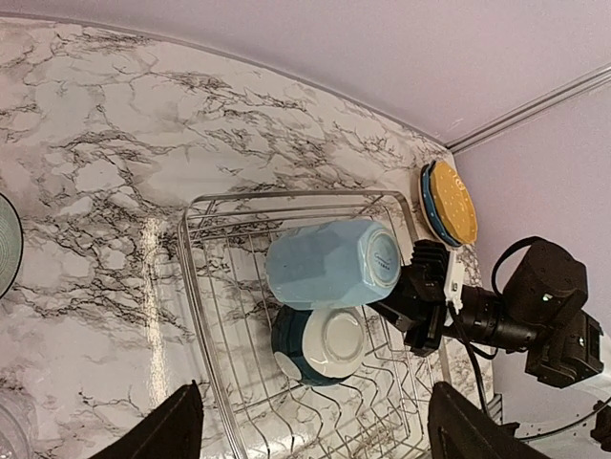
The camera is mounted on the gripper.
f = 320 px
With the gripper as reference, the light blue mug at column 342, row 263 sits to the right.
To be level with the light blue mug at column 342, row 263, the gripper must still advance 0.15 m.
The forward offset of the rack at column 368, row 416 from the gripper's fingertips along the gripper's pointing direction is 0.22 m.
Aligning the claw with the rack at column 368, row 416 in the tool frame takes 0.08 m to the right and 0.34 m down.
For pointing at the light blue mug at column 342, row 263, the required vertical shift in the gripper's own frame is down.
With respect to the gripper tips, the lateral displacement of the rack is 0.08 m to the right.
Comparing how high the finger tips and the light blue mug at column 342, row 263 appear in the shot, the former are lower.
